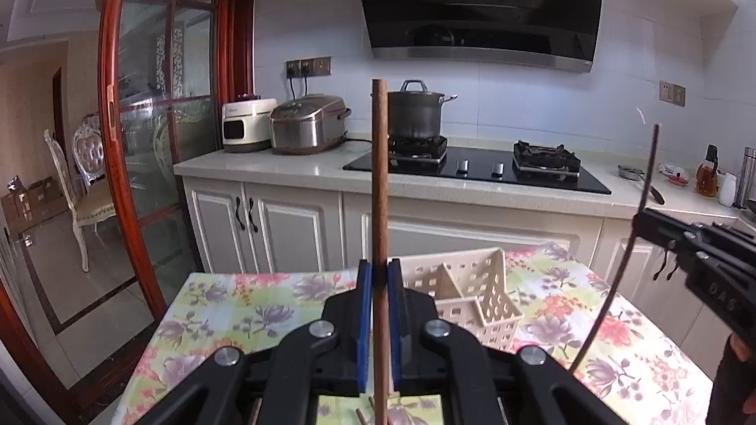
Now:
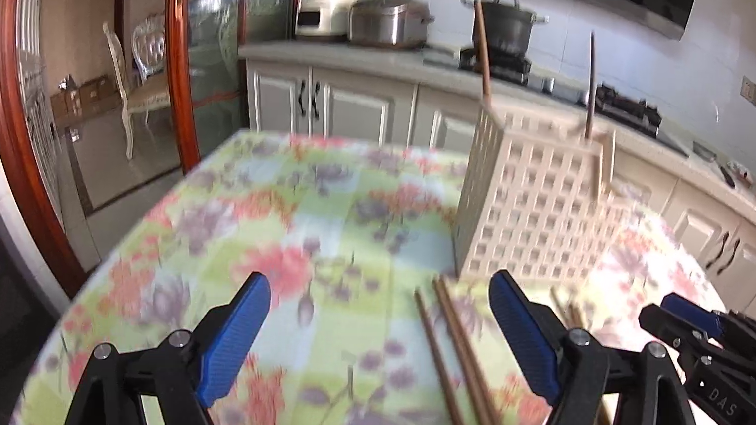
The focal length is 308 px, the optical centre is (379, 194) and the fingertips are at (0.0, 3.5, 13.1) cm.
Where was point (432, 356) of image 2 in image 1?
out of view
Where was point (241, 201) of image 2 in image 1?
[208, 350]
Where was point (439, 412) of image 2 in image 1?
out of view
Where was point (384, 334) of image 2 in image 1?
out of view
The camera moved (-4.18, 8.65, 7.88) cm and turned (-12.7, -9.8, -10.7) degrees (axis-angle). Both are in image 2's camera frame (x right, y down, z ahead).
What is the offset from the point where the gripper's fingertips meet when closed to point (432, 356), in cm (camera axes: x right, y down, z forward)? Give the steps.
Match in image 1: out of view, so can't triangulate
Depth ≈ 20.0 cm
Right of the camera ≈ 3.8 cm
Down from the camera ≈ 11.8 cm
From the fingertips = (right, down, depth) - fingertips = (3.8, 11.8, 20.0) - (0.0, 3.5, 13.1) = (3.8, 8.3, 6.9) cm
If I closed now, would that point be between the fingertips? no
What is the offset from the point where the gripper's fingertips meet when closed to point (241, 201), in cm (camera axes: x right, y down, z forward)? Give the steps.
Match in image 1: (208, 350)
Lens distortion: too large to triangulate
Depth ≈ 33.9 cm
Right of the camera ≈ -16.5 cm
Down from the camera ≈ 0.8 cm
From the fingertips = (right, down, depth) - fingertips = (-16.5, 0.8, 33.9) - (0.0, 3.5, 13.1) = (-16.5, -2.7, 20.8) cm
If I closed now, would that point be between the fingertips? no
